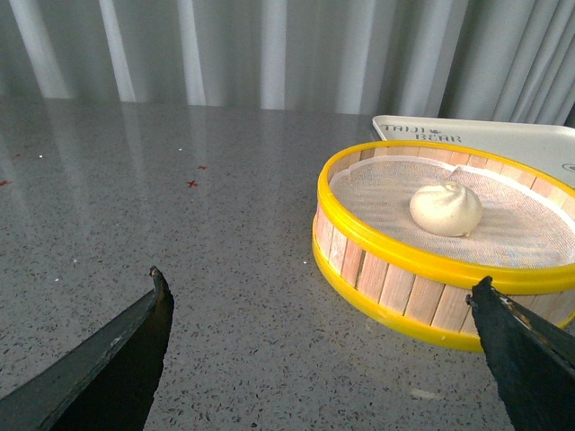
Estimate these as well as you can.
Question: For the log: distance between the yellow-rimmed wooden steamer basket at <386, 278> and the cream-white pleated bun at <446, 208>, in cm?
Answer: 9.7

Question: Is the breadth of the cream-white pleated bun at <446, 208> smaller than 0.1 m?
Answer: Yes

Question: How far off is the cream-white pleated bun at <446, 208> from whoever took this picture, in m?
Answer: 0.291

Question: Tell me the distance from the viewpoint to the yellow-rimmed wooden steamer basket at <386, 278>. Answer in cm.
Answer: 23.7

